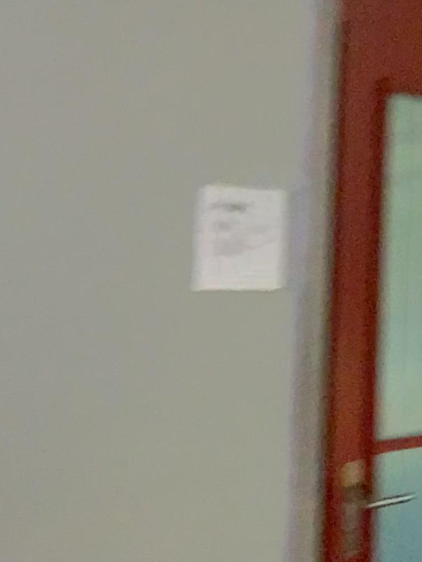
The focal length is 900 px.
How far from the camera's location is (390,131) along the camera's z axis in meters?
2.74

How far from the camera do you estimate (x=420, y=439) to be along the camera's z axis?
89.1 inches

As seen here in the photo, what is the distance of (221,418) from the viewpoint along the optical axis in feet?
6.01

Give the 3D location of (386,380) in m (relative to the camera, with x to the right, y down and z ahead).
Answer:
(0.43, 0.24, 2.19)

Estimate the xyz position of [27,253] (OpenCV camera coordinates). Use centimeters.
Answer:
(-32, -5, 158)

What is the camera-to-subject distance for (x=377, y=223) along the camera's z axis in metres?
2.12

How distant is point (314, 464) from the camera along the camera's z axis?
2017mm

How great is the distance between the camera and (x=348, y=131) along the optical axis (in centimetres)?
205

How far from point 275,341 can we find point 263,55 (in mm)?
599

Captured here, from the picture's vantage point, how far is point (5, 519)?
1.58 m

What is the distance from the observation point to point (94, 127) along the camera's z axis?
164 centimetres

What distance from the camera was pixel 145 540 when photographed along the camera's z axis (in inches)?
68.7

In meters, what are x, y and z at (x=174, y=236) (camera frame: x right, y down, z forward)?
(-0.07, -0.09, 1.75)

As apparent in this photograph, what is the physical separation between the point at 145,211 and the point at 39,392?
391 mm
